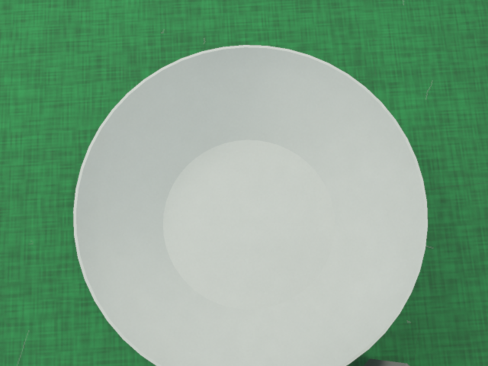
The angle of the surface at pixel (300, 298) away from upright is 49 degrees.
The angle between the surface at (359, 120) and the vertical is 42 degrees.
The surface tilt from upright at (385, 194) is 44 degrees.
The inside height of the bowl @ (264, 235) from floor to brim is 4.8 centimetres.
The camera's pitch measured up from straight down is 14 degrees.
